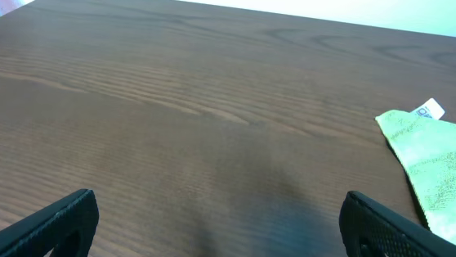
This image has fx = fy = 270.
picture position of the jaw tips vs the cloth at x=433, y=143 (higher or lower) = lower
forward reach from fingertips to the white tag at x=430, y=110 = 24.6 centimetres
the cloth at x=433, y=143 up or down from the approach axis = down
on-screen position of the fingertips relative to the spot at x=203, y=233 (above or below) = above
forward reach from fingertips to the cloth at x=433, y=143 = 16.3 centimetres
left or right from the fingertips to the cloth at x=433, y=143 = right
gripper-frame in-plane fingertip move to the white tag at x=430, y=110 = right 28.6 centimetres, down 8.2 centimetres
